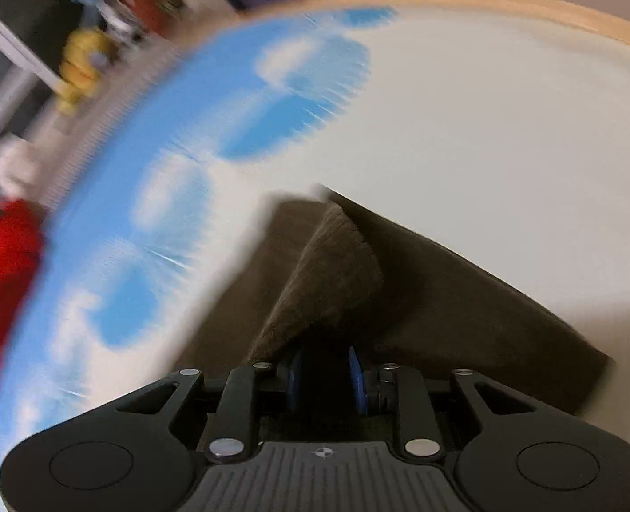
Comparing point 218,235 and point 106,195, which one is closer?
point 218,235

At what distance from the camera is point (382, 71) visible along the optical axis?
1.051ft

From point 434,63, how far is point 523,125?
0.437 feet

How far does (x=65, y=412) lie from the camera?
337 mm

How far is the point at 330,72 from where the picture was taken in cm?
36.8

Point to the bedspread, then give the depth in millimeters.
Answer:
(204, 162), 408 millimeters

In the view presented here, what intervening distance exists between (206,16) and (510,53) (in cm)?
124.0

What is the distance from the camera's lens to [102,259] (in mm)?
454

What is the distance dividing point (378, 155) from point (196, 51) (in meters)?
0.898

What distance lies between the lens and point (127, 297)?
36.1cm

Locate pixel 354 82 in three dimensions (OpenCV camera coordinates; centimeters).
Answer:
(4.3, -19.4, 33.2)

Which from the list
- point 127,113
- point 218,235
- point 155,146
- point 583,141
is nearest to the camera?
point 583,141

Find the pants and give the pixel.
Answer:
[440, 295]

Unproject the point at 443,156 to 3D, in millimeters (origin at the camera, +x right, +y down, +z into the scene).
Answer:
(97, -77, 231)

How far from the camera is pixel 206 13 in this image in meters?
1.001

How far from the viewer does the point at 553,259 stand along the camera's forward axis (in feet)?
0.524

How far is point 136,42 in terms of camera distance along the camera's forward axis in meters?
1.011

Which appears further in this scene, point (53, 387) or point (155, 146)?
point (155, 146)

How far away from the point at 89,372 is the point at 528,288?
1.562 ft
